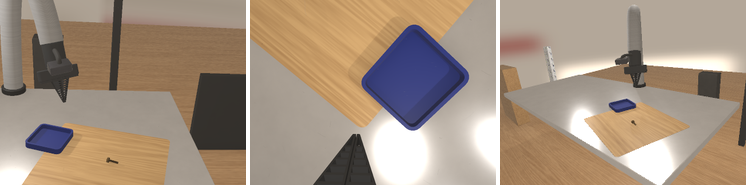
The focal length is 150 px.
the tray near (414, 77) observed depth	8.6 inches
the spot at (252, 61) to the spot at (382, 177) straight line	11.6 inches
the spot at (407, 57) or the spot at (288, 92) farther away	the spot at (288, 92)
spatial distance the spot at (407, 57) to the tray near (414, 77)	1.2 inches
